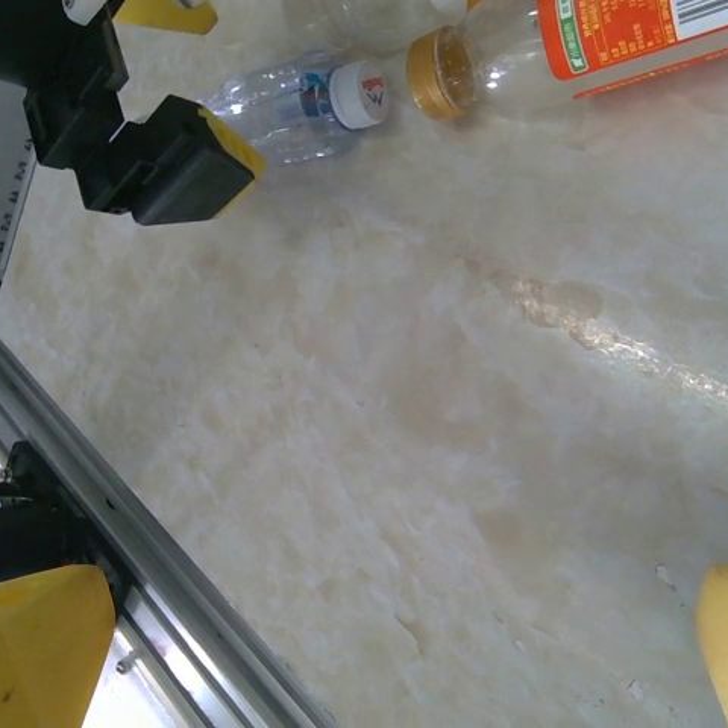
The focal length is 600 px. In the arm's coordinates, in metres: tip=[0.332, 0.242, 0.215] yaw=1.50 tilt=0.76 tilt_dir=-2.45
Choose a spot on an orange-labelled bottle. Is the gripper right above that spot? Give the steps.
Orange-labelled bottle: at (628, 31)
Going straight down, the gripper lands at: (653, 475)
Gap right in the picture ≈ 0.008 m (measured parallel to the ground, though from here the point appears left of the landing spot)
Gap up in the picture ≈ 0.172 m
Picture right, in the arm's axes = (cos(yaw), sin(yaw)) = (cos(1.50), sin(1.50)) = (0.071, 0.997)
Picture up, in the arm's axes = (-sin(yaw), cos(yaw)) = (-0.997, 0.071)
Move = gap right × picture right + gap up × picture up = 0.008 × (0.071, 0.997) + 0.172 × (-0.997, 0.071) = (-0.171, 0.020) m
New position = tip + move = (0.332, 0.242) + (-0.171, 0.020) = (0.161, 0.262) m
Length of the move = √((-0.171)² + 0.020²) = 0.172 m
Lined up (within 0.02 m)? 0.172 ≥ 0.02, so no
